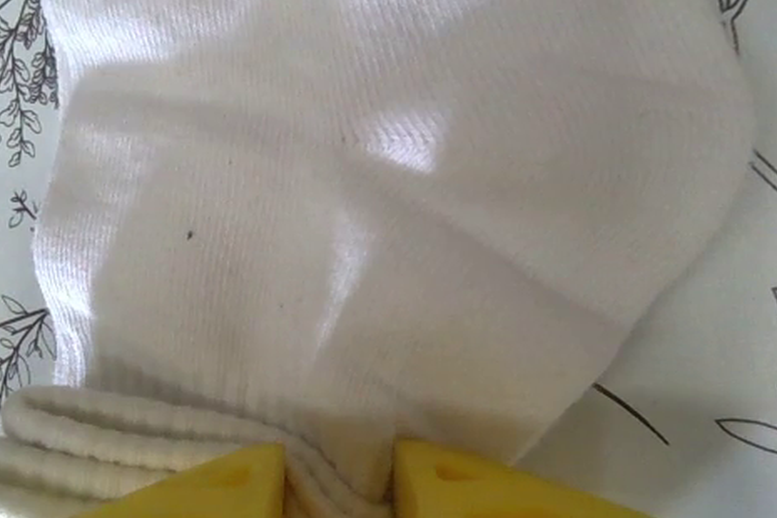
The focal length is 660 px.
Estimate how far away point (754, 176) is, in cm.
7.8
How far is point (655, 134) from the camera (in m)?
0.078
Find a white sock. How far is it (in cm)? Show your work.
Pixel: (363, 157)
Edges: (54, 170), (694, 259)
Apparent span = sqrt((694 - 54)**2 + (259 - 170)**2) = 646 px
Physical span ~ 9.4 cm
Distance = focal length * physical span / apparent span = 660 * 9.4 / 646 = 9.6 cm
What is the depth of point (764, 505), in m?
0.082
